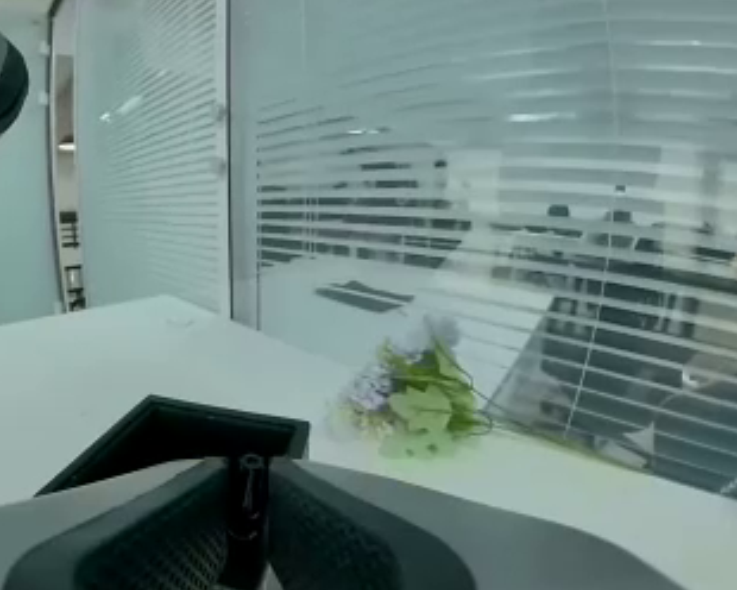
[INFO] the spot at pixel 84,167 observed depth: 1014 mm
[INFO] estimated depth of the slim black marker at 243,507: 92 mm
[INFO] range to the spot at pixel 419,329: 354 mm
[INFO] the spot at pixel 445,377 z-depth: 339 mm
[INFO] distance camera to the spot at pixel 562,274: 347 mm
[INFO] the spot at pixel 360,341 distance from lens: 495 mm
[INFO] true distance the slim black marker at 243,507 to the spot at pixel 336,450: 250 mm
